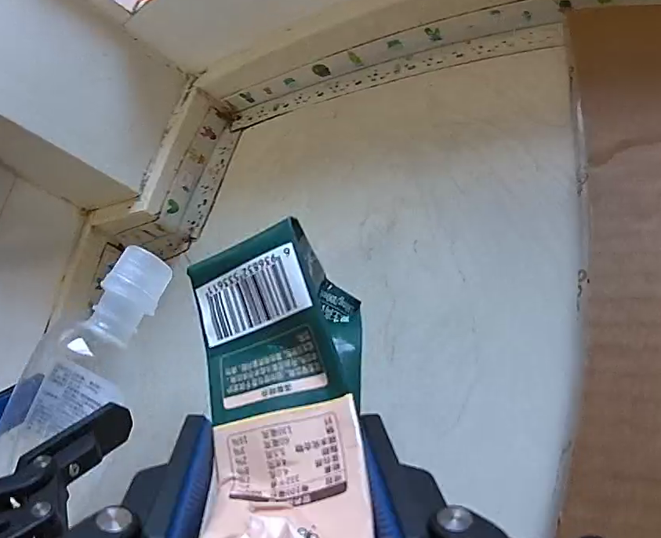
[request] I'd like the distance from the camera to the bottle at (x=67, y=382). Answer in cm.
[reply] 16.8 centimeters.
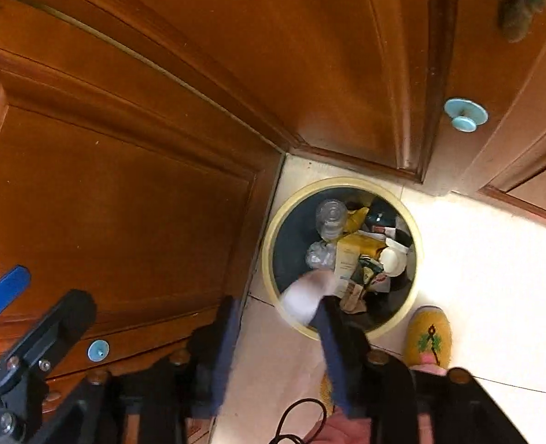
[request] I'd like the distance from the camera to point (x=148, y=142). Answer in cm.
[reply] 32.2 centimeters.
